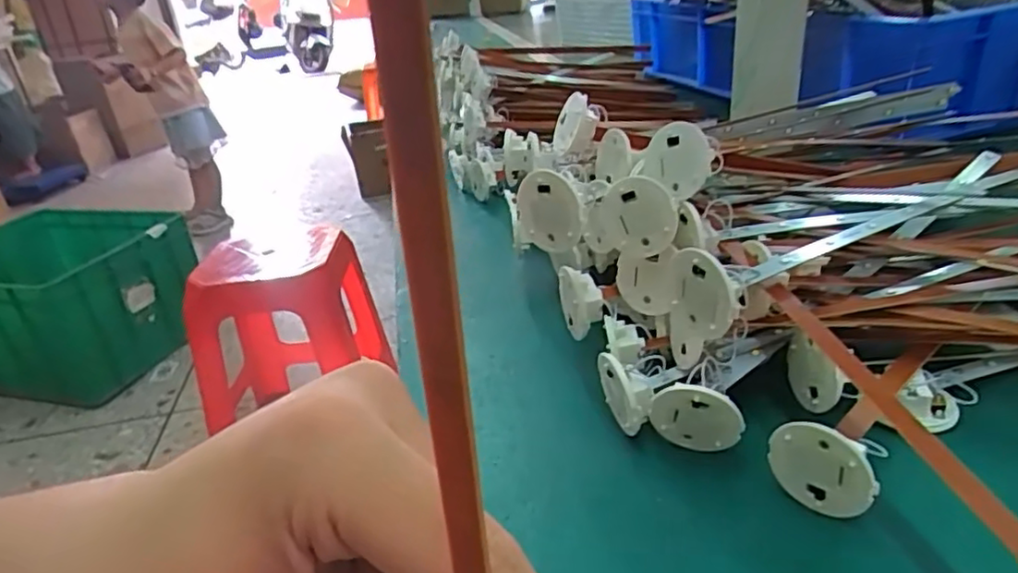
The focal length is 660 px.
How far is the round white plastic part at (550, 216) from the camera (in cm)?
30.4
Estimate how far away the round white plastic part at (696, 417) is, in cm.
28.0
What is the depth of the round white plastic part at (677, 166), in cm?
32.9
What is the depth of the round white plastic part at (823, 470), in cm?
24.7
